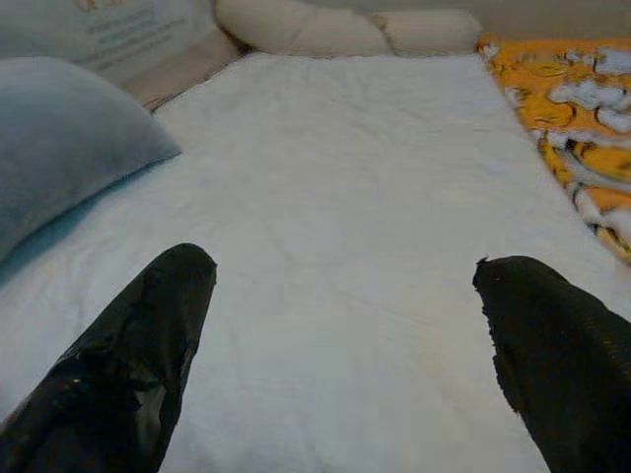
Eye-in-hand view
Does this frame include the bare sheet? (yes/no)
Yes
